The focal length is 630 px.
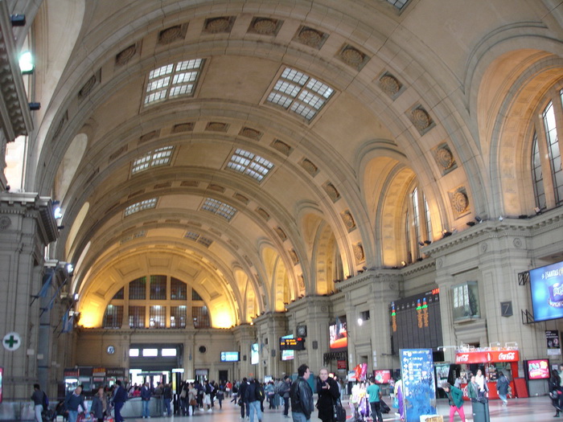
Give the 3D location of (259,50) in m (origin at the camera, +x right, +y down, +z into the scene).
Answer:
(-0.91, -6.59, 25.84)

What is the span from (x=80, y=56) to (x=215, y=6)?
5.79 metres

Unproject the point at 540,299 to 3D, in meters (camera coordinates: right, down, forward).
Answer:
(9.07, 3.09, 22.06)

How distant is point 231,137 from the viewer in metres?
34.9

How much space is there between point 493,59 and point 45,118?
49.0ft

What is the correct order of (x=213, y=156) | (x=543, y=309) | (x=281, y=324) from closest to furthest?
(x=543, y=309) → (x=213, y=156) → (x=281, y=324)

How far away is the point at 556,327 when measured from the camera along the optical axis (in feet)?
75.7

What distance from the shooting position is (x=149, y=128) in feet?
96.7

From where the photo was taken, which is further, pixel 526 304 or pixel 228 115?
pixel 228 115

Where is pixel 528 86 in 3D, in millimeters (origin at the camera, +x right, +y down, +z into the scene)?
(9011, -4542, 23000)

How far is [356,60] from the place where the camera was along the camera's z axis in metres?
26.2

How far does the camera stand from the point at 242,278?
188 feet

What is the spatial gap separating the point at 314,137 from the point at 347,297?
9.80 m

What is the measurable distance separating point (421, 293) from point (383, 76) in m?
10.1

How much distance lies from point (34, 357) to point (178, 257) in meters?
44.6

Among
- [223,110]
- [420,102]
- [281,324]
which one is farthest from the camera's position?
[281,324]

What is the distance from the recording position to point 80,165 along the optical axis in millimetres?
26438

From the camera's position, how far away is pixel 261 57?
2653 cm

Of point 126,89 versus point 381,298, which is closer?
point 126,89

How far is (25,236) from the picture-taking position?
18641 millimetres

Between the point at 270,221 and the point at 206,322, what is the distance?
25743mm

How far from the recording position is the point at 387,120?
1099 inches

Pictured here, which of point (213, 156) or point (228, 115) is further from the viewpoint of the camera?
point (213, 156)
